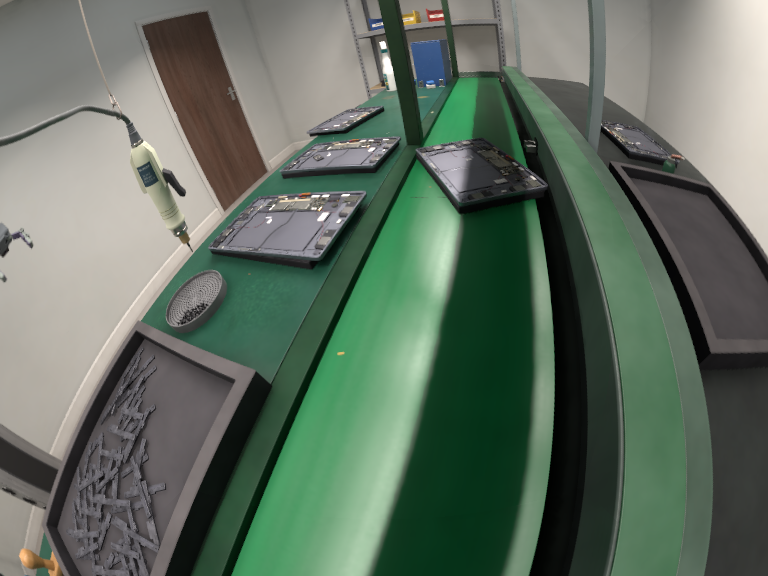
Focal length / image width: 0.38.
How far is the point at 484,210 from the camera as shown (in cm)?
42.0

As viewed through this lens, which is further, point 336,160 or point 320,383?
point 336,160

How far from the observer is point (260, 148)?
2.760m

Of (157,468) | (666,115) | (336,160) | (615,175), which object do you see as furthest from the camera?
(666,115)

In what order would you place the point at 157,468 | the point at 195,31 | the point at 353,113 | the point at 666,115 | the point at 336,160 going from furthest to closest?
the point at 195,31 > the point at 666,115 > the point at 353,113 > the point at 336,160 > the point at 157,468

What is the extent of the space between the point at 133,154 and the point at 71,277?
1.964m

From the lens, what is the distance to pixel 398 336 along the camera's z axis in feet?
0.982

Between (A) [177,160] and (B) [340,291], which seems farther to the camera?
(A) [177,160]

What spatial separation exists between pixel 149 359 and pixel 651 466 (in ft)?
1.719

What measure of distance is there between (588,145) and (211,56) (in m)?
3.118

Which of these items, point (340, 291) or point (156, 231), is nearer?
point (340, 291)

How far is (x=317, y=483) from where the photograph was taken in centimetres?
20.9

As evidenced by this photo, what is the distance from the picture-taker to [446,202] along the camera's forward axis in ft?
1.483

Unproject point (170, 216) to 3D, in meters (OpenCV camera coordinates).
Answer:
(-0.302, -0.101, 0.332)

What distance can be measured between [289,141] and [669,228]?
147.54 inches

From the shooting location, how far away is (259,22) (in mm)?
2072

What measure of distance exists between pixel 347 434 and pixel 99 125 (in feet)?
8.108

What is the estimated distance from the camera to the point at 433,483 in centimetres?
19.5

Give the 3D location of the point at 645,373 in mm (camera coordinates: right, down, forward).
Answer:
(185, 60, 144)

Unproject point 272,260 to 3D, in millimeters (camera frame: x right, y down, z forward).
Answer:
(-160, -40, 402)

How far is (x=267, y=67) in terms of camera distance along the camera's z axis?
8.248ft

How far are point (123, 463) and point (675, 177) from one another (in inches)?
37.98

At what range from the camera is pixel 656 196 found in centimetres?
33.7
